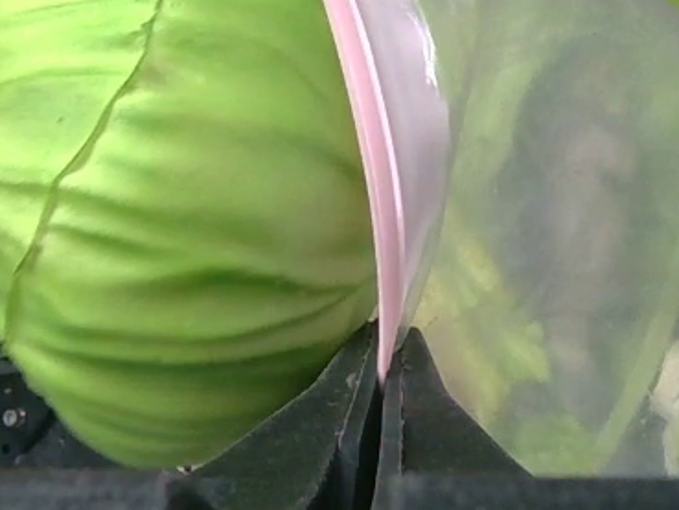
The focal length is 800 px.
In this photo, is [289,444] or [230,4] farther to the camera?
[230,4]

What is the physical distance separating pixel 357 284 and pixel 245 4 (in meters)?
0.04

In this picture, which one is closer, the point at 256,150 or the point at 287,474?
the point at 287,474

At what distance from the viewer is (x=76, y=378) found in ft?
0.38

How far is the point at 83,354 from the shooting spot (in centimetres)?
11.3

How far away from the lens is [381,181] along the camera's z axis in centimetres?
11.7

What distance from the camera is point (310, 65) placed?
0.383 ft

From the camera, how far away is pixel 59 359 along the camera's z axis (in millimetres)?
115

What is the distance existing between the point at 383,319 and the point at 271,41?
44mm

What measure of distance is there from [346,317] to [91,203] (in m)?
0.04

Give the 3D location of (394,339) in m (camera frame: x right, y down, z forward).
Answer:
(0.009, 0.013, 0.120)

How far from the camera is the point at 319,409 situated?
0.10m

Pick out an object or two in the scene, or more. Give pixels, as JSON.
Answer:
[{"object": "zip-top bag", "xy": [619, 227]}]

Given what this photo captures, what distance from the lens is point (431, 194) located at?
4.92 inches

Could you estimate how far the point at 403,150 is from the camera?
118 mm

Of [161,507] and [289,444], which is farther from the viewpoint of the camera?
[289,444]

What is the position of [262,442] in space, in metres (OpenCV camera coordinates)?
(-0.008, 0.021, 0.089)

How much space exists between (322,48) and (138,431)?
0.207 ft
